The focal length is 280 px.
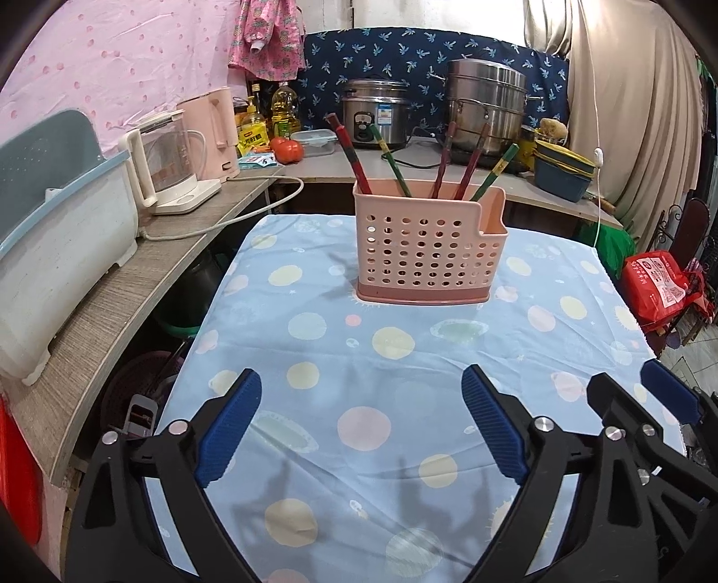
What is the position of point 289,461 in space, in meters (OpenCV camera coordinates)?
(-0.063, 0.153, 0.208)

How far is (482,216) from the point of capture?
1.104ft

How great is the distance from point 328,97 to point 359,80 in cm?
33.5

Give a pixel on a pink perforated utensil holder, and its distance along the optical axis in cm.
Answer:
(429, 254), 31.1 cm

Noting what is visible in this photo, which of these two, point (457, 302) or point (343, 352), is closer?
point (343, 352)

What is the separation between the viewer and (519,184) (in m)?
0.699

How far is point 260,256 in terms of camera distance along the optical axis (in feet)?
1.477

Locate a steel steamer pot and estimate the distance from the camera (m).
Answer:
(487, 112), 0.641 m

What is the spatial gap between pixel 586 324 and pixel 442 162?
12.52 inches

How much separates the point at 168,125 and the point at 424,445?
0.670m

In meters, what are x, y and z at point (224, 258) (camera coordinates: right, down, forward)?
(-0.354, -0.086, 0.659)

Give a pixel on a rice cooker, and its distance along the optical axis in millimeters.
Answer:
[379,117], 792 millimeters

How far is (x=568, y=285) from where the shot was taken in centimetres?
37.8

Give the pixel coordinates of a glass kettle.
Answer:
(171, 166)

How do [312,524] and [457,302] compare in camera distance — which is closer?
[312,524]

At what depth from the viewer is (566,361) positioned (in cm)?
26.8

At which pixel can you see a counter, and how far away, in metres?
(135, 278), 0.314 metres

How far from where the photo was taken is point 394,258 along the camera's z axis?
0.321 m

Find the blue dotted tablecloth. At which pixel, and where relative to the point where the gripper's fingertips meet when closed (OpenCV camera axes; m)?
[382,404], offset (0.022, 0.076, 0.123)

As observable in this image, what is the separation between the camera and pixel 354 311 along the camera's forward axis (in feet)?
1.150

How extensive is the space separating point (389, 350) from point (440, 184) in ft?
0.682

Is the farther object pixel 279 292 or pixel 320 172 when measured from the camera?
pixel 320 172

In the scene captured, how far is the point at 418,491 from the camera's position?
185 millimetres
